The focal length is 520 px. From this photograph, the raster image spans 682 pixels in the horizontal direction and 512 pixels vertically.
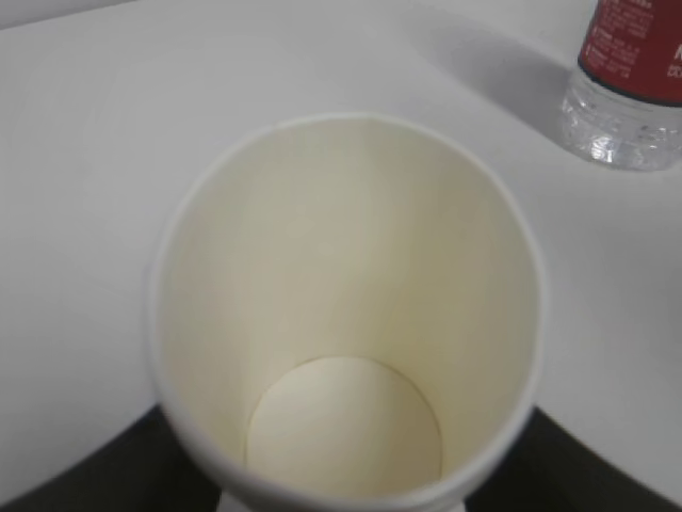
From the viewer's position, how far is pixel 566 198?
0.219 m

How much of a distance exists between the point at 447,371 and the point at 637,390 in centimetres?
6.5

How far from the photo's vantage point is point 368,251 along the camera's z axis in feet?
0.429

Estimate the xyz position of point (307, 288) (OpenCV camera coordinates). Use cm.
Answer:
(-0.9, 1.3, 13.7)

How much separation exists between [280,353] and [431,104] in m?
0.178

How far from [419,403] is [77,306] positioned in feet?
0.381

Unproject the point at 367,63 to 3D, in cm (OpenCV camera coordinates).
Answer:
(1.5, -10.3, 31.1)

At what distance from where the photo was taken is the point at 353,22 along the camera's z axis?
0.354m

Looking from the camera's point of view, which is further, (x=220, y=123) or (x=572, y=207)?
(x=220, y=123)

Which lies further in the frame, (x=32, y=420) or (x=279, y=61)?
(x=279, y=61)

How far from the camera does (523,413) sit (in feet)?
0.287

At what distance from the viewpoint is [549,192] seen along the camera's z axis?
0.222 m

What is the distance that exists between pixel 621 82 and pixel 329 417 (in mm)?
178

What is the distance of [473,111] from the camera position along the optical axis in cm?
27.1

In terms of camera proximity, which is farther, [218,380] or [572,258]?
[572,258]

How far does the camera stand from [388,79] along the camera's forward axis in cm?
29.6

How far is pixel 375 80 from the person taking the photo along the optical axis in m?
0.295

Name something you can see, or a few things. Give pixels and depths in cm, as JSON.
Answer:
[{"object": "cup", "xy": [341, 268], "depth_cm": 13.5}]
